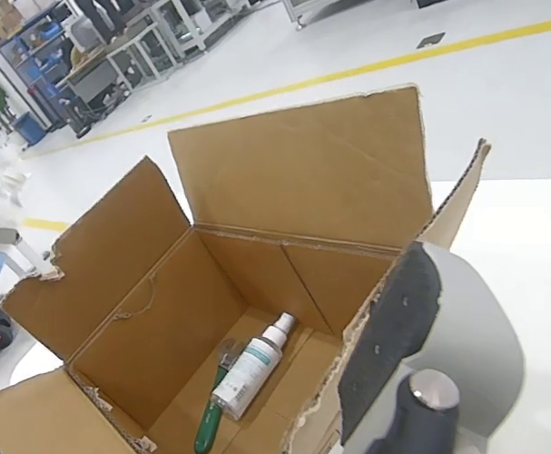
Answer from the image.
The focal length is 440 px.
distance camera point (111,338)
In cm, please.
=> The range from the camera to point (111,338) is 47.3 cm.
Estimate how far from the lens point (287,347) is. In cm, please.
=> Point (287,347) sits 53.9 cm from the camera.
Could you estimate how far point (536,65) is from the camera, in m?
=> Point (536,65) appears at a camera distance of 1.917 m.
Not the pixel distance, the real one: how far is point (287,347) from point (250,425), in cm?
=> Between point (287,347) and point (250,425), the distance is 10.5 cm.
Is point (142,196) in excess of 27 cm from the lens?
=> yes
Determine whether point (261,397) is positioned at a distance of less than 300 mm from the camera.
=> no
